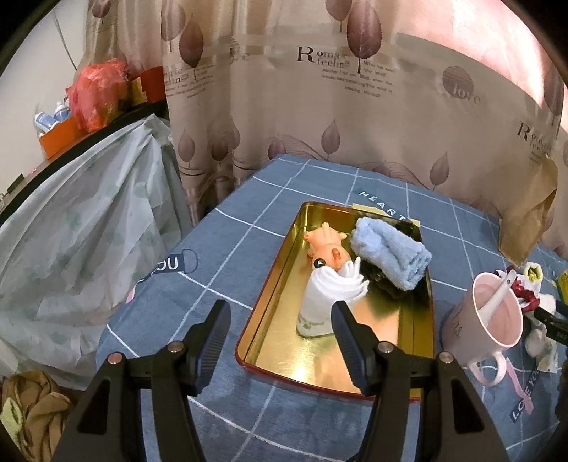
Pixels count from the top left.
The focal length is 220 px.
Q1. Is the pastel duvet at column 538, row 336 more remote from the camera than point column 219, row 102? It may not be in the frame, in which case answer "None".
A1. None

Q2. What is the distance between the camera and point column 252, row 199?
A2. ~38.7 cm

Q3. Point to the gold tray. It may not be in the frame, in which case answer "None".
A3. column 276, row 341

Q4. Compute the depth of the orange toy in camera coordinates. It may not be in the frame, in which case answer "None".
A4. ~25.0 cm

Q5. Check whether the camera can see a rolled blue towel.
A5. yes

